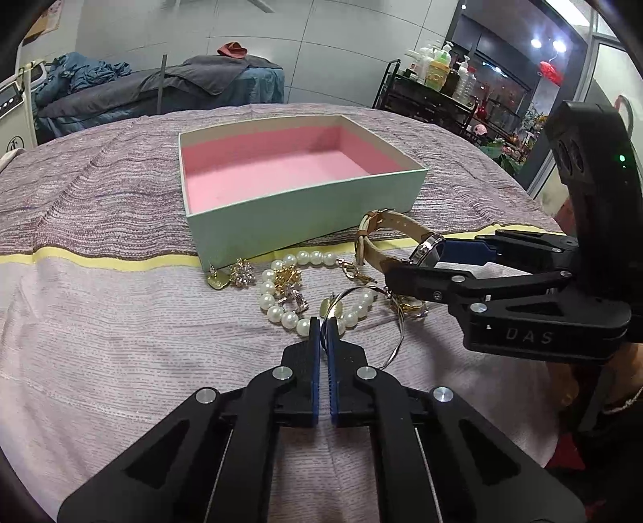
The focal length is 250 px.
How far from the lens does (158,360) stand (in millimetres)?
102

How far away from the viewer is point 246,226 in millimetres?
145

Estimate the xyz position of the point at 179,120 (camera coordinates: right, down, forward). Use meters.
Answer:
(-0.253, -0.251, 0.334)

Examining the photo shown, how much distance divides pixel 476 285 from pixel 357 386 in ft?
0.227

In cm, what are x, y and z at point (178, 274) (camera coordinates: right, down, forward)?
(-9.6, 0.9, 14.6)

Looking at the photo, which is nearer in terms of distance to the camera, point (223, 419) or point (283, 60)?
point (223, 419)

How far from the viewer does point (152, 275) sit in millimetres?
141

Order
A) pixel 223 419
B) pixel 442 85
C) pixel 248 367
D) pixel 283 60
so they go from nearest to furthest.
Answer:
1. pixel 223 419
2. pixel 248 367
3. pixel 442 85
4. pixel 283 60

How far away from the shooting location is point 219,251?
0.484ft

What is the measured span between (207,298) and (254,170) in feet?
0.514

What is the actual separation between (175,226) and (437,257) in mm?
197

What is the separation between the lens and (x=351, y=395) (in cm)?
7.3

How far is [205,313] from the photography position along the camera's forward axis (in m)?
0.133

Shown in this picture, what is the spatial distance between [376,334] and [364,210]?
3.97 inches

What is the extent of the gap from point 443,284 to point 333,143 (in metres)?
0.250

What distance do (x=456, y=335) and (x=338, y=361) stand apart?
98 mm

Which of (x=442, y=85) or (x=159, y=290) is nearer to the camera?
(x=159, y=290)

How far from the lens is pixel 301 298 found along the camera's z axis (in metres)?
0.150

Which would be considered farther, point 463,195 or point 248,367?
point 463,195

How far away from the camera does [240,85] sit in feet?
2.225

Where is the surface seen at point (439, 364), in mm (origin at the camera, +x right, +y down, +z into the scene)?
(70, 61, 127)

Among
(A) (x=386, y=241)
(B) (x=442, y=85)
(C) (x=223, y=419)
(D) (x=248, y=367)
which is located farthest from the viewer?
(B) (x=442, y=85)

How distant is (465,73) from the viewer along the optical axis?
636 millimetres
